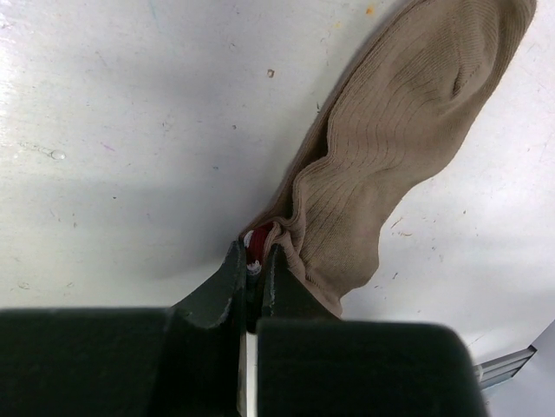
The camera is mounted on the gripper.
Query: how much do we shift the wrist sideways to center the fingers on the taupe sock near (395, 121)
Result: 5.8 centimeters right
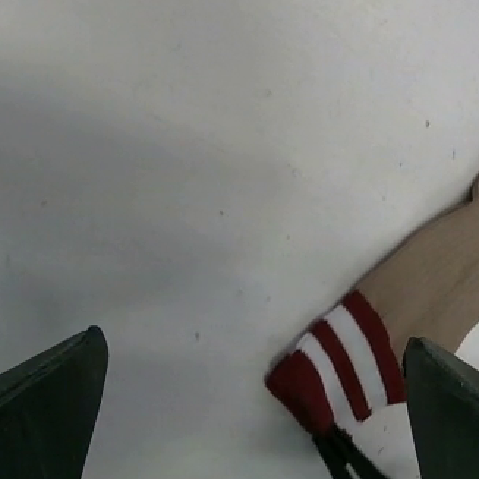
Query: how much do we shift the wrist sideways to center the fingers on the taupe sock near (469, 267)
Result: 10.9 centimeters right
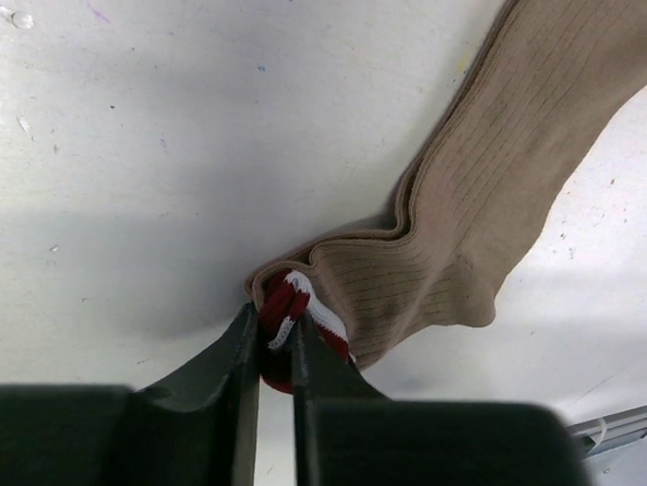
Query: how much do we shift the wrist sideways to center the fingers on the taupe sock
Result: 9.3 centimeters right
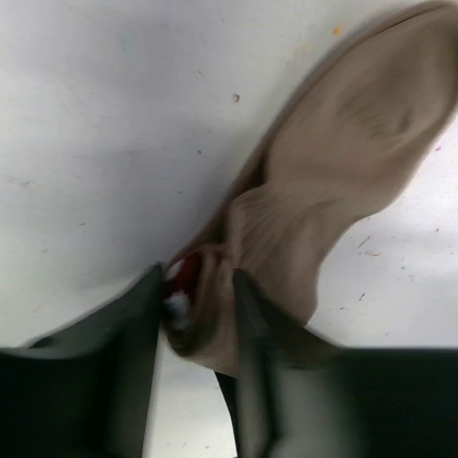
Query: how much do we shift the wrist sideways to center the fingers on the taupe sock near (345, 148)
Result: 6.1 centimeters right
